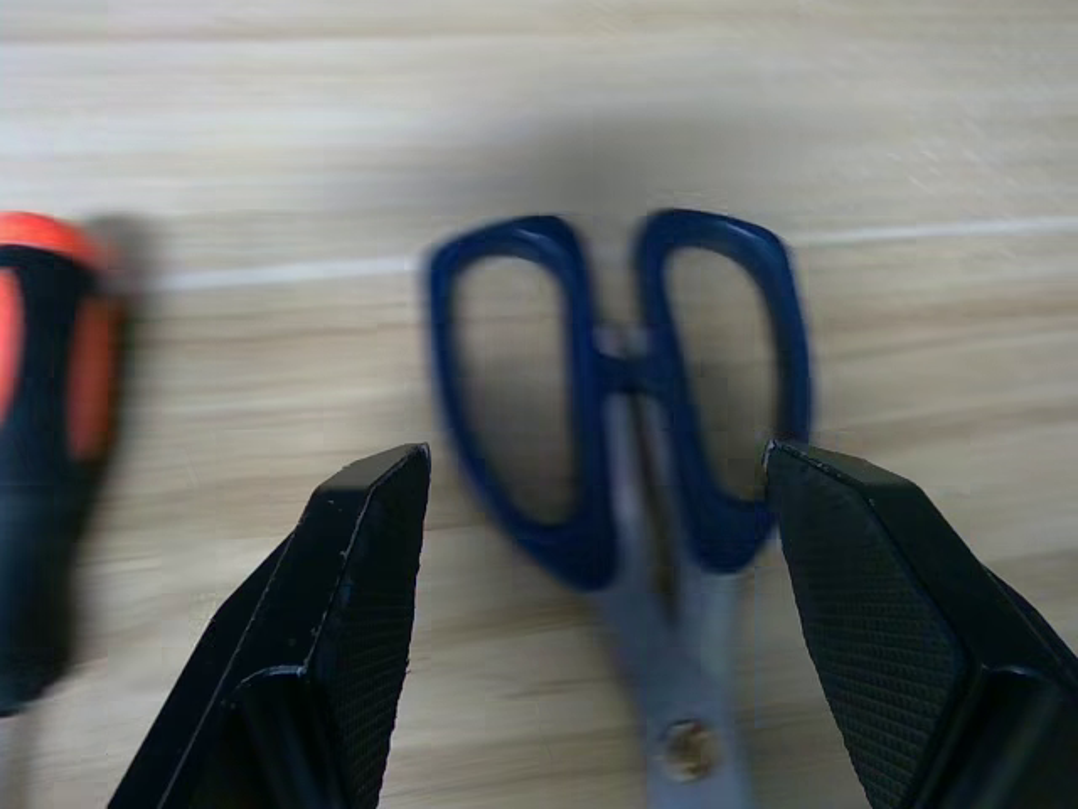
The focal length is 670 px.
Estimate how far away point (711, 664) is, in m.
0.126
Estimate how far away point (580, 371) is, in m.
0.147
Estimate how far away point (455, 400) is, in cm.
14.3
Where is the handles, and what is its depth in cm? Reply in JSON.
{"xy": [613, 396], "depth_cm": 14.5}
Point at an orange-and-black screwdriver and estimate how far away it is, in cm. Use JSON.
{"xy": [42, 472], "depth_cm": 12.1}
